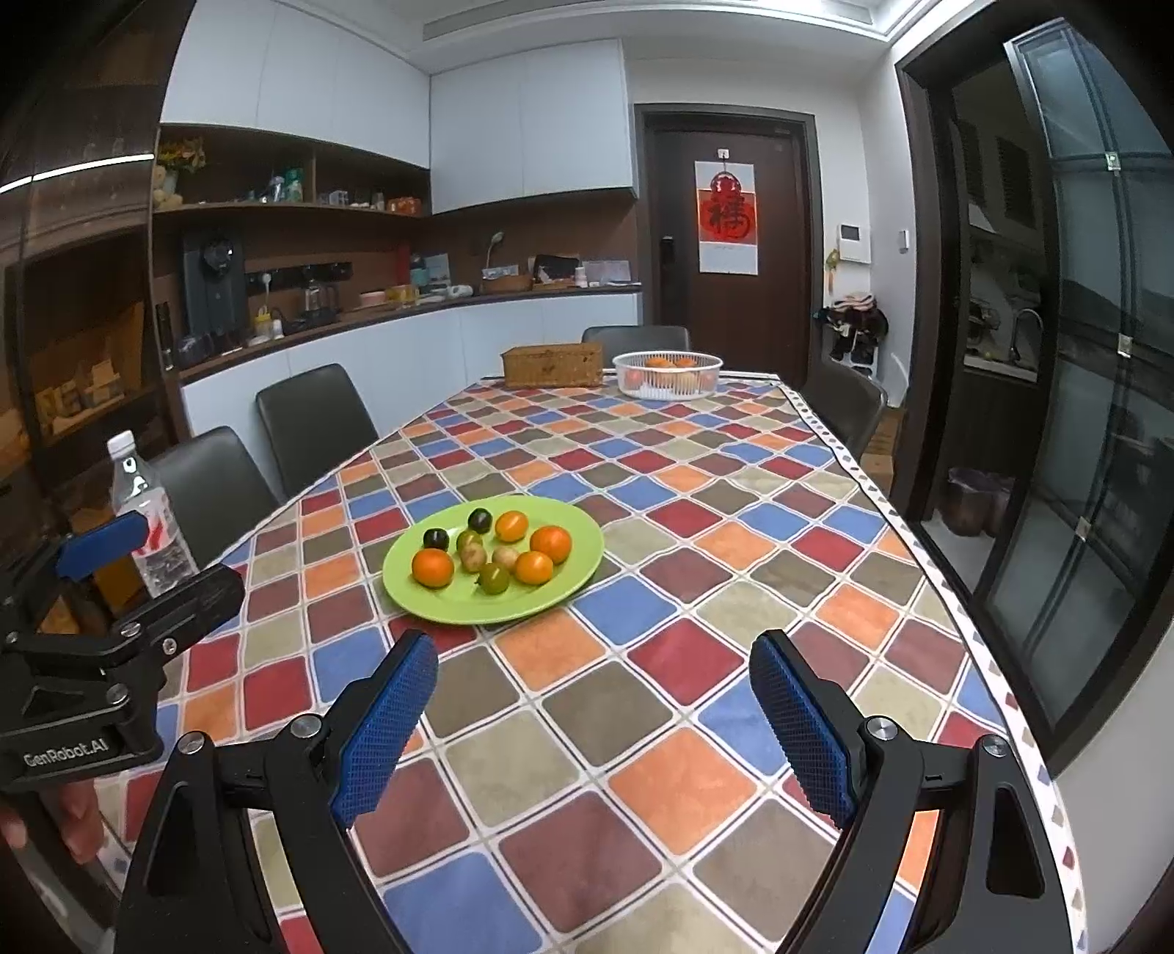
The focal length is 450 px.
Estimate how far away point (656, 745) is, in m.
0.255
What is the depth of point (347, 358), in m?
1.312
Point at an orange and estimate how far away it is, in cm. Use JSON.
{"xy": [552, 541], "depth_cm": 41.5}
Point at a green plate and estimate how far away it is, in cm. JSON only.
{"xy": [458, 604], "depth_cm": 37.5}
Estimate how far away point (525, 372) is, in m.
1.119
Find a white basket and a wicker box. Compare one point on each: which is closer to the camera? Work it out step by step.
White basket: pixel (642, 382), depth ≈ 96.3 cm
Wicker box: pixel (532, 365), depth ≈ 111.0 cm
Comparison: 96.3 < 111.0
Closer to the camera: white basket
